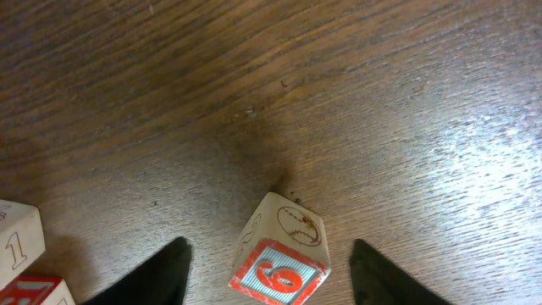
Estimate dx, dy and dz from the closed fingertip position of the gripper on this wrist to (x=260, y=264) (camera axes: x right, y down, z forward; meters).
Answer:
(-0.003, 0.006, 0.005)

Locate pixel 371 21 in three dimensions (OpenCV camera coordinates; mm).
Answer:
(36, -45, 95)

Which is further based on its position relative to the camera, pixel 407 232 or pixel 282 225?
pixel 407 232

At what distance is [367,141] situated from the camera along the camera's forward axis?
0.112m

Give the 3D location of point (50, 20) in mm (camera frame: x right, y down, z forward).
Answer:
(-83, -49, 103)

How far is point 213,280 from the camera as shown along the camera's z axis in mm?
148

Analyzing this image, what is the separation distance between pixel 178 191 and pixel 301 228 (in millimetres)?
59

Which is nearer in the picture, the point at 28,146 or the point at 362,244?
the point at 362,244

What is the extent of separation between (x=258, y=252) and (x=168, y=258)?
1.34 inches

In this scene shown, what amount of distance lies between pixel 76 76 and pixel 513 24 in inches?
6.38

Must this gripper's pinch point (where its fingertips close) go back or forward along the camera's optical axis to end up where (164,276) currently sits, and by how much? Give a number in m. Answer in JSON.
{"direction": "back", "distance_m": 0.022}

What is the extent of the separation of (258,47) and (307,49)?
0.059 ft

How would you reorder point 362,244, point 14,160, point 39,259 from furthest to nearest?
point 39,259 → point 14,160 → point 362,244

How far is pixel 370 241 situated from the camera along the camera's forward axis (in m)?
0.131

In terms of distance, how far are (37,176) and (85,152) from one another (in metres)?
0.030

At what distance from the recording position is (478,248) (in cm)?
12.8

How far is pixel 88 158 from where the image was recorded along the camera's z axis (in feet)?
0.406

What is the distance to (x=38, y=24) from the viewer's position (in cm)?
10.4

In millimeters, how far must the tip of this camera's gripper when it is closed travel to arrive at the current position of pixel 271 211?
20

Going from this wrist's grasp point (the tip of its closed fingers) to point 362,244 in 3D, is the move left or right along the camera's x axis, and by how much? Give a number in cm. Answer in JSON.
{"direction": "right", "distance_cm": 3.0}

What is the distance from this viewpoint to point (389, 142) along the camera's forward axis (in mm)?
111

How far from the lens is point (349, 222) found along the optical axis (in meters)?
0.127

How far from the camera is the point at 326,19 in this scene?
9.6cm

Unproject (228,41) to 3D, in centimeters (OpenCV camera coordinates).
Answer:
(-1.5, -4.0, 10.1)

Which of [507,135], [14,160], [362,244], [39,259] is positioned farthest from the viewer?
[39,259]

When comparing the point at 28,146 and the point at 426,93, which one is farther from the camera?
the point at 28,146
